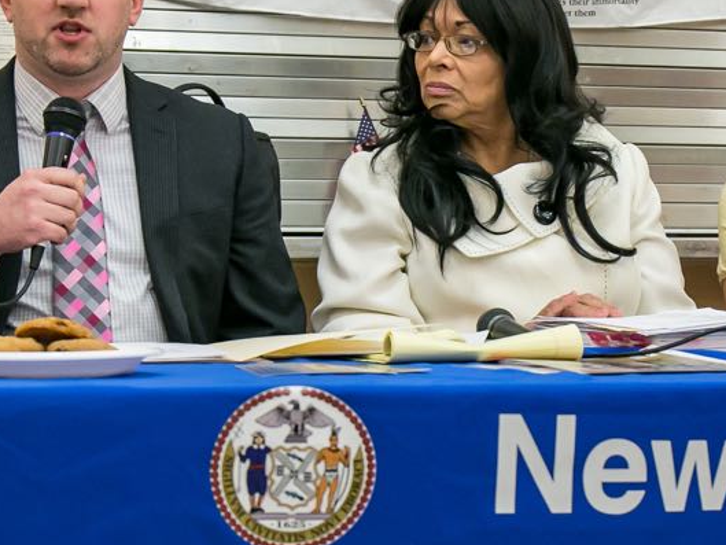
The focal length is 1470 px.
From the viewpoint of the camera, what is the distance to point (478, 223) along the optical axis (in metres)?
2.44

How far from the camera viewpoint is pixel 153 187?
2.37 metres

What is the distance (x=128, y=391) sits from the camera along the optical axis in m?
1.13

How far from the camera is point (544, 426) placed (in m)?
1.17

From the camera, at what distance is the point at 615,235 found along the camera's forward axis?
8.14 ft

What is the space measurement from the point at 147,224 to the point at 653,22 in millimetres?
1193

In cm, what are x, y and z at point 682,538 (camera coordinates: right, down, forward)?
(26, 22, 118)

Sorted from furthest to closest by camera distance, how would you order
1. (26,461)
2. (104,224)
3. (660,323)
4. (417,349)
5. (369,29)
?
(369,29), (104,224), (660,323), (417,349), (26,461)

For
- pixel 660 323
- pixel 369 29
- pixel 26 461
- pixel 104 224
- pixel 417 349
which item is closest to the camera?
pixel 26 461

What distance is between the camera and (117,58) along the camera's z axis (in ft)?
8.03

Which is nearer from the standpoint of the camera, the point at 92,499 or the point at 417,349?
the point at 92,499

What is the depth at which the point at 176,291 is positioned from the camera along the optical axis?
2326 millimetres

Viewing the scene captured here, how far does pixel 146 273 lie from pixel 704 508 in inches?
52.7

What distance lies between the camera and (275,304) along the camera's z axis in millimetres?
2468

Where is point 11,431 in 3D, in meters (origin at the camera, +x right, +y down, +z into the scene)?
(-0.25, 0.12, 1.12)

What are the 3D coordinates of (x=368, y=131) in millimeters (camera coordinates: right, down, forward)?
(13, -277, 2911)

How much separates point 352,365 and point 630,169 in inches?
55.5

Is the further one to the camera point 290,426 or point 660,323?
point 660,323

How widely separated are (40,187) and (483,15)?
39.1 inches

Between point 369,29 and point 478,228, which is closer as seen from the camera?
point 478,228

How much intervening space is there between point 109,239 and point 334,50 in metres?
0.76

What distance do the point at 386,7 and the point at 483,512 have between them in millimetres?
1880

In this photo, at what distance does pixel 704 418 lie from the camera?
1.19 m
